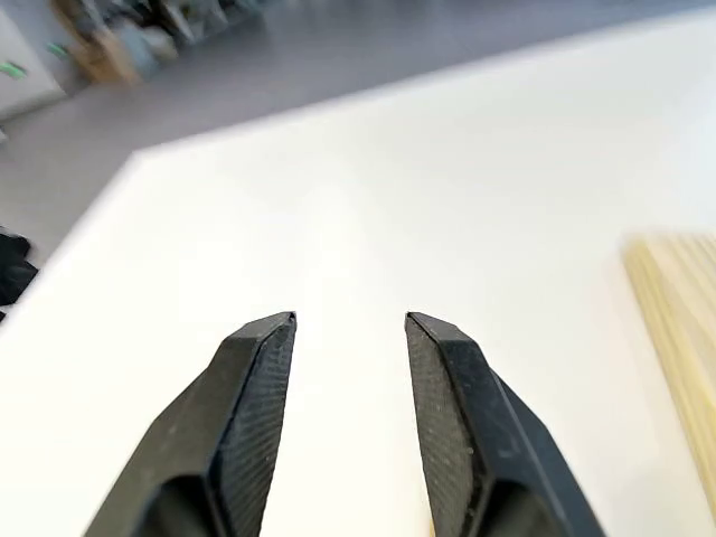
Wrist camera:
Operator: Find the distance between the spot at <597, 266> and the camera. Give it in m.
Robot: 0.190 metres.
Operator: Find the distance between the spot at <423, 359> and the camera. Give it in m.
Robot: 0.074 metres.
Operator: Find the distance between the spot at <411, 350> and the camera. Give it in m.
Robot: 0.085 metres.
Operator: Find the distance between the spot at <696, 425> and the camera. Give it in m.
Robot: 0.133 metres.
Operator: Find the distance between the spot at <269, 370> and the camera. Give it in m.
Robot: 0.070 metres.
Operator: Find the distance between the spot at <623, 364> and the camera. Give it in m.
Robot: 0.156 metres.
